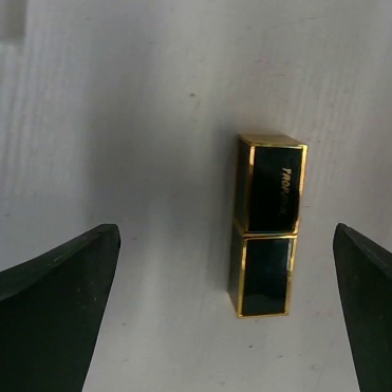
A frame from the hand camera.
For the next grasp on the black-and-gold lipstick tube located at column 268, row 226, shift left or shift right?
Right.
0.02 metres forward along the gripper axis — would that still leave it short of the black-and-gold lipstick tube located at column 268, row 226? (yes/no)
No.
